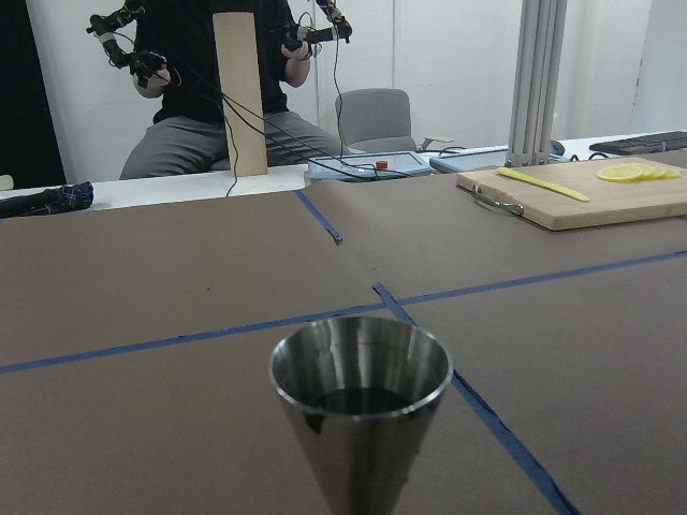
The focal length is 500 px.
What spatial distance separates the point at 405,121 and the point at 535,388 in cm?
245.0

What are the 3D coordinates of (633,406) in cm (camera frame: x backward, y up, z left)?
(-28.7, -8.4, -16.7)

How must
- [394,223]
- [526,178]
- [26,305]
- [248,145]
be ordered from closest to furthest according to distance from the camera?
1. [26,305]
2. [394,223]
3. [526,178]
4. [248,145]

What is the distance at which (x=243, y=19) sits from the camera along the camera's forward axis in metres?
1.208

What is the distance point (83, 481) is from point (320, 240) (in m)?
0.351

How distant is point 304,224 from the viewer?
611mm

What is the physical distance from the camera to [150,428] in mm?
285

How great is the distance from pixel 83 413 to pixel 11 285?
248 millimetres

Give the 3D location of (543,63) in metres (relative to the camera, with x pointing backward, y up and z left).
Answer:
(-0.771, 0.304, -0.309)

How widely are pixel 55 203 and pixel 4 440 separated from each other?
2.749ft

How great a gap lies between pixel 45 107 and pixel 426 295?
2282 mm

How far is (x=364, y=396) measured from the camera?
0.486 ft

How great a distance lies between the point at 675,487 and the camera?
0.763 feet

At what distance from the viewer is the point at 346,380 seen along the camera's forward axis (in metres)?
0.149

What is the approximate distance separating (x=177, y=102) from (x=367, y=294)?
1.403 meters

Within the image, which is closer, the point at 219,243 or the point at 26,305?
the point at 26,305

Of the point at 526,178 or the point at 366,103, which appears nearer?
the point at 526,178

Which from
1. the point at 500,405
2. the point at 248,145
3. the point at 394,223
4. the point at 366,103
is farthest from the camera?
the point at 366,103

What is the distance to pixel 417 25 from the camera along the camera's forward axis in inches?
103.34

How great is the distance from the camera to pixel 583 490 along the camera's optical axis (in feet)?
0.765

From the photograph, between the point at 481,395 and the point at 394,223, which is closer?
the point at 481,395

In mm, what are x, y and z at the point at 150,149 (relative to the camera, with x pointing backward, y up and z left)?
(-1445, 321, 560)

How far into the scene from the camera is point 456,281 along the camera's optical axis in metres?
0.448
